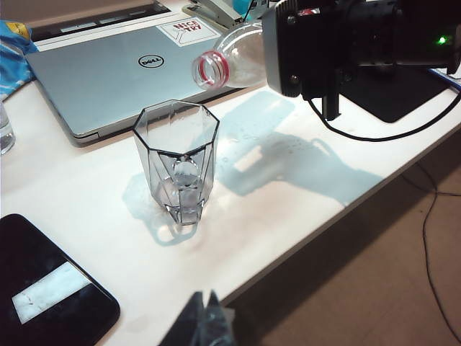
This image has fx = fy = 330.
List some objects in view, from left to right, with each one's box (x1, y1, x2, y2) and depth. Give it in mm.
black smartphone: [0, 214, 120, 346]; 282 mm
blue plastic bag: [0, 20, 37, 99]; 506 mm
silver Dell laptop: [27, 18, 229, 144]; 467 mm
clear drinking glass: [133, 100, 219, 225]; 356 mm
black mouse pad: [341, 66, 448, 123]; 550 mm

